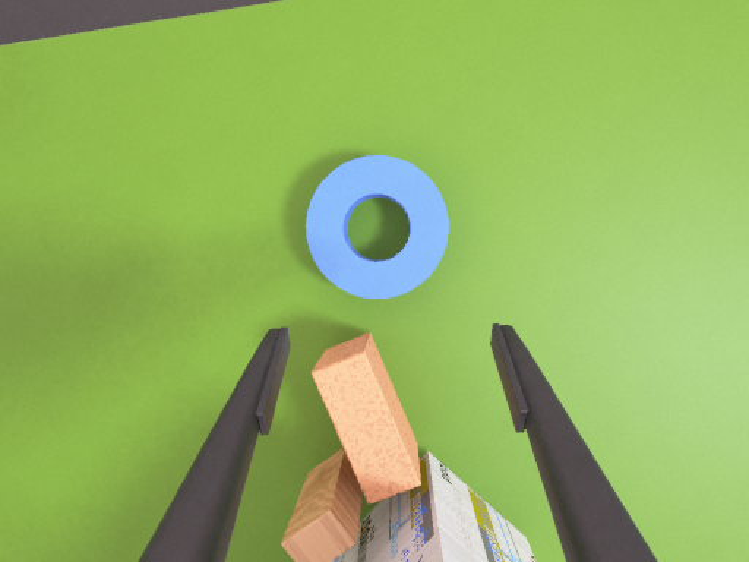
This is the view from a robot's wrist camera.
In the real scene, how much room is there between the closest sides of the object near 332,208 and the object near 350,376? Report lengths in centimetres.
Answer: 2.0 cm
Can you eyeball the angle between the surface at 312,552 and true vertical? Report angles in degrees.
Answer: 90 degrees
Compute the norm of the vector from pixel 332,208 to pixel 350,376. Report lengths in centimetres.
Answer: 7.9 cm
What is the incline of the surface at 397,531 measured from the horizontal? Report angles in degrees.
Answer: 90 degrees
